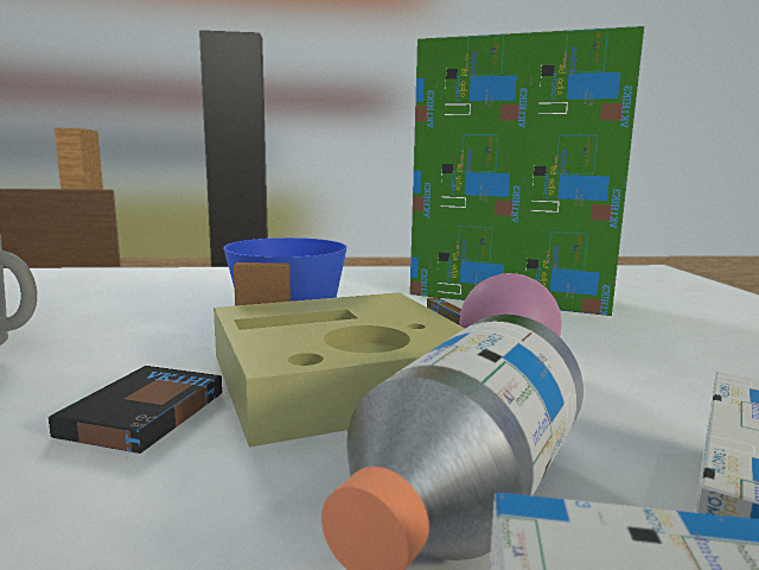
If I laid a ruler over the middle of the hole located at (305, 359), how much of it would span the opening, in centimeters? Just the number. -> 2
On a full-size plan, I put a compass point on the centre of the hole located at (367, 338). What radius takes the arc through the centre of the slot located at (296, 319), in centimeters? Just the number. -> 6
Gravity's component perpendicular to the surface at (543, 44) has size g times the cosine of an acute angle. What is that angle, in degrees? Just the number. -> 90
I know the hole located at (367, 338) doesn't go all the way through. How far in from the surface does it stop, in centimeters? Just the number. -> 1
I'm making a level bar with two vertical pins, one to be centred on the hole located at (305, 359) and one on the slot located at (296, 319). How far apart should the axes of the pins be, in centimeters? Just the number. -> 8
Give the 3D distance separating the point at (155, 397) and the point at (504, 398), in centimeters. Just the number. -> 20
